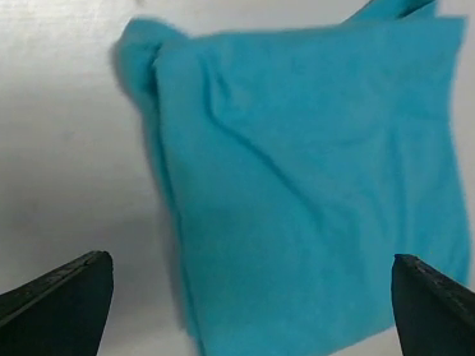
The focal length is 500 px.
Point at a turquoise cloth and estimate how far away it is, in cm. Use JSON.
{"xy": [300, 144], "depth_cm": 27.8}
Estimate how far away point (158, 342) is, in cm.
29.7
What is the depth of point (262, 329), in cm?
29.5
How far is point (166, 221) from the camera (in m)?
0.28
